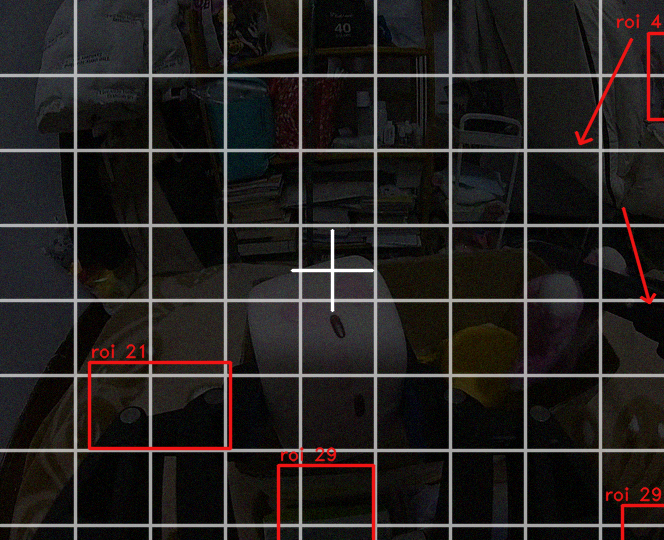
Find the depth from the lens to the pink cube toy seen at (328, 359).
Looks like 8.6 cm.
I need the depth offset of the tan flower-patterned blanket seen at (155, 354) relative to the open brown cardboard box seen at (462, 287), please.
Looks like 5.3 cm.
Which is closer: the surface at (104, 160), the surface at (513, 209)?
The surface at (104, 160) is closer.
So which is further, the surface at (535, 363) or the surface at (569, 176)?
Probably the surface at (569, 176).
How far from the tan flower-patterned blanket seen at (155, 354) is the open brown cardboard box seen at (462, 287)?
I get 33.9 cm.
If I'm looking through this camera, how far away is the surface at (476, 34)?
I'd estimate 68.4 cm.
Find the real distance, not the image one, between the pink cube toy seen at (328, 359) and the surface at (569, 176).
I'd say 156.1 cm.
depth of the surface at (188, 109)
About 85.1 cm.
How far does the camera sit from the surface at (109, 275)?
Its depth is about 79.2 cm.
